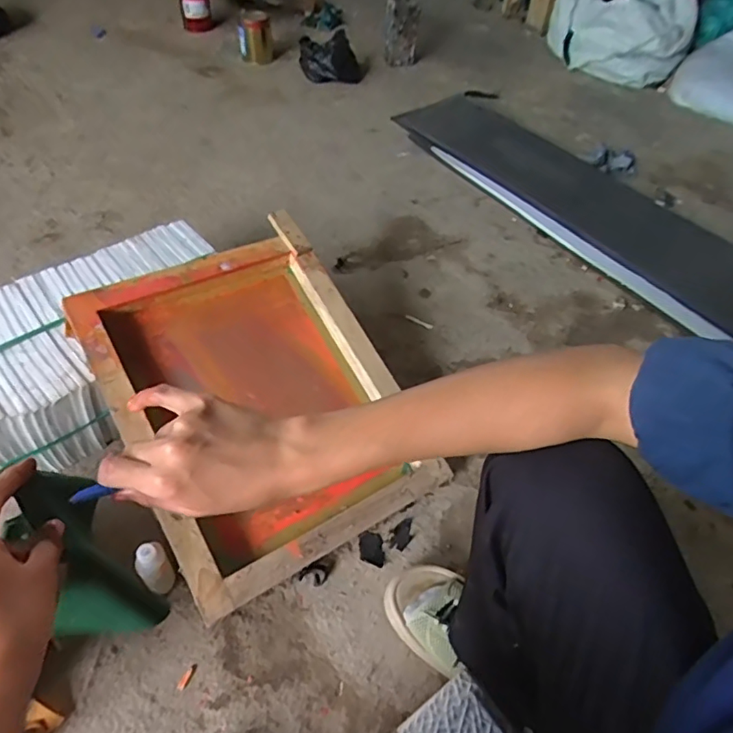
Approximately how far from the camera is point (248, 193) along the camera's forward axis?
1.251 m

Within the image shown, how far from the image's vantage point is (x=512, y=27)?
2165 mm

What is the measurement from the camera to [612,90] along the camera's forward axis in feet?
6.801

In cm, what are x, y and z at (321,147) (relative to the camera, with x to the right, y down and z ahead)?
(-12.1, -59.1, 143.2)

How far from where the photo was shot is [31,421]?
2.244 feet

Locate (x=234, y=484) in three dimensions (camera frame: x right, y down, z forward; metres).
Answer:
(-0.079, 0.071, 0.317)

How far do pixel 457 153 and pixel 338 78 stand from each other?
22.37 inches

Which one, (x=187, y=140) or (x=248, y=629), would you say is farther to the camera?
(x=187, y=140)

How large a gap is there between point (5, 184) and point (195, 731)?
1212mm

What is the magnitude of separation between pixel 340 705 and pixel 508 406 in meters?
0.464

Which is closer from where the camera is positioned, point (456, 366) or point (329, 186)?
point (456, 366)

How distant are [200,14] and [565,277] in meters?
1.683

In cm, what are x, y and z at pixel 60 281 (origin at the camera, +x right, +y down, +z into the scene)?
(-48.2, -13.4, 83.7)

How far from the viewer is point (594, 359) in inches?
13.04

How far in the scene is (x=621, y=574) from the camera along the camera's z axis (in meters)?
0.334

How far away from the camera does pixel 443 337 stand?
0.991m

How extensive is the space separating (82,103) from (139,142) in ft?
0.888

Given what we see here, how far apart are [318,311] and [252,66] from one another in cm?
128.1

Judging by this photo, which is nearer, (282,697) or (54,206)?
(282,697)

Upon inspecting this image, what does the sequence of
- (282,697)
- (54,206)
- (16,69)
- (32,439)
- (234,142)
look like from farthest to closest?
1. (16,69)
2. (234,142)
3. (54,206)
4. (32,439)
5. (282,697)

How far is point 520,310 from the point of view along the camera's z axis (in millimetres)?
1060

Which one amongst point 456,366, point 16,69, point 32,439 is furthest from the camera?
point 16,69

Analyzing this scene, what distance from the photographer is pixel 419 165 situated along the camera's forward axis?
1.419 meters
